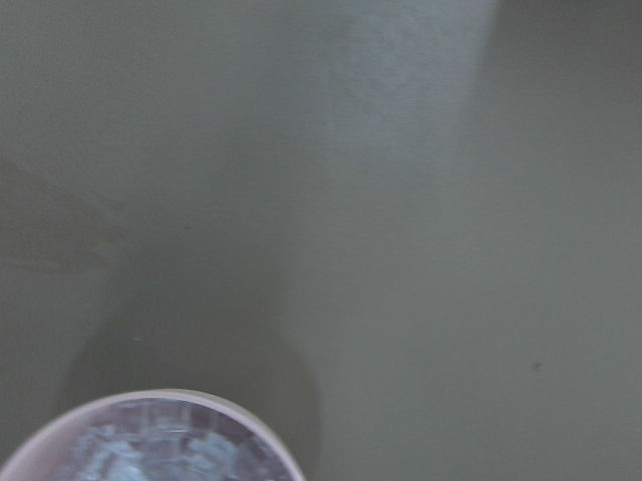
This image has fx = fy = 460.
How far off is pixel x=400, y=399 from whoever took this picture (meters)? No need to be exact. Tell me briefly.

Seen from the camera, pixel x=400, y=399 lies at a depth of 0.37 m.

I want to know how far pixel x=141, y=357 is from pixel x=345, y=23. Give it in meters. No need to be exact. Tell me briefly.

Pixel x=141, y=357 and pixel x=345, y=23 sit about 0.32 m from each other.

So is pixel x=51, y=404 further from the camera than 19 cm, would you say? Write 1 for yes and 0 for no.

1

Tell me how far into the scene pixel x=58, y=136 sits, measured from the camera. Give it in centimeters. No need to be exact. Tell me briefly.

Pixel x=58, y=136 sits 37 cm from the camera.

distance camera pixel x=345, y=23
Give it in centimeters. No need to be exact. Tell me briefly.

Pixel x=345, y=23 has a depth from the camera of 39 cm.

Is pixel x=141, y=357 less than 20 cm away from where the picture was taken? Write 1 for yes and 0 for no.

0

